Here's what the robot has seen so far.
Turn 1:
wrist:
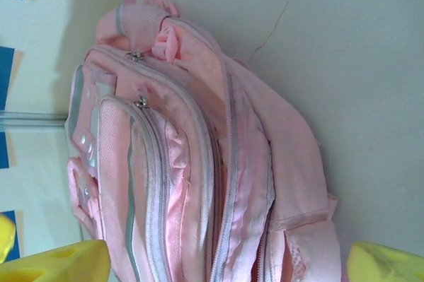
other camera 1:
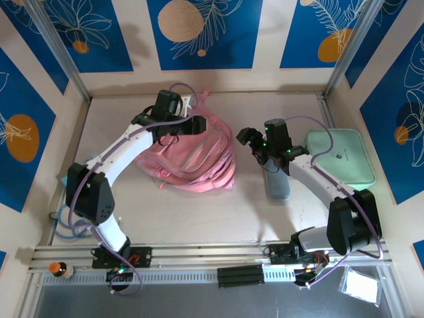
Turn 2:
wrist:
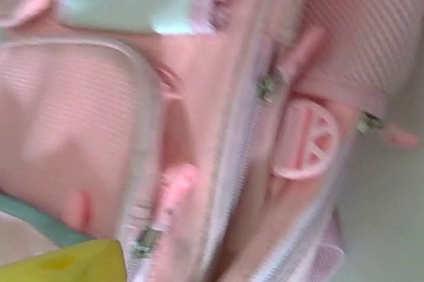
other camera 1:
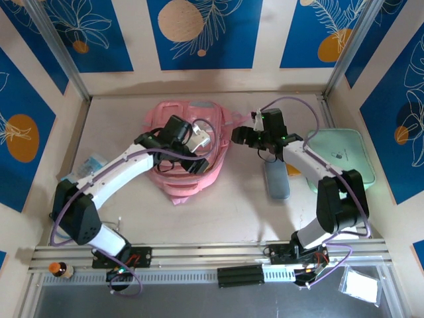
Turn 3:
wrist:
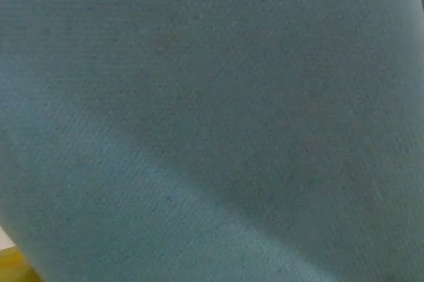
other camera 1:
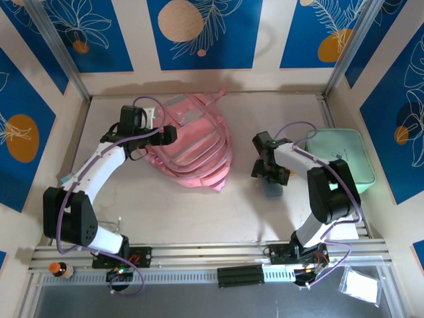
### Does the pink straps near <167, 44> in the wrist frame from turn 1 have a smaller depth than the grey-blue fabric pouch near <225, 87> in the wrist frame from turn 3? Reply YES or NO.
NO.

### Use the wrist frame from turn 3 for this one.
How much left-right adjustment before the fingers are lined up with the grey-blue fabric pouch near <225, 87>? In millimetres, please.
left: 9

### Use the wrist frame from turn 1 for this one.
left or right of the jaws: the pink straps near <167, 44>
left

